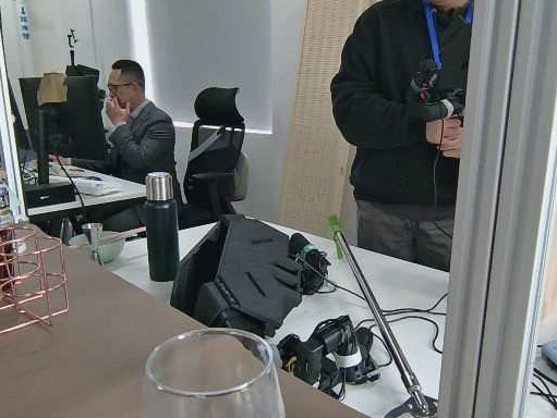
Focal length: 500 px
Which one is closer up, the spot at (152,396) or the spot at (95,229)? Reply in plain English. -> When the spot at (152,396) and the spot at (95,229) are compared by distance to the camera, the closer is the spot at (152,396).
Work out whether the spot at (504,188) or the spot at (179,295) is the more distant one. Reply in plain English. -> Given the spot at (504,188) and the spot at (179,295), the farther one from the lens is the spot at (179,295).
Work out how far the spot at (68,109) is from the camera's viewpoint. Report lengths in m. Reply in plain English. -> Measured from the camera, the spot at (68,109) is 2.047 metres away.
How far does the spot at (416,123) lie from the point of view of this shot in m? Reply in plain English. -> From the lens, the spot at (416,123) is about 1.158 metres away.
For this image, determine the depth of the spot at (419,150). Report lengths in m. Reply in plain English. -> The depth of the spot at (419,150) is 1.243 metres.
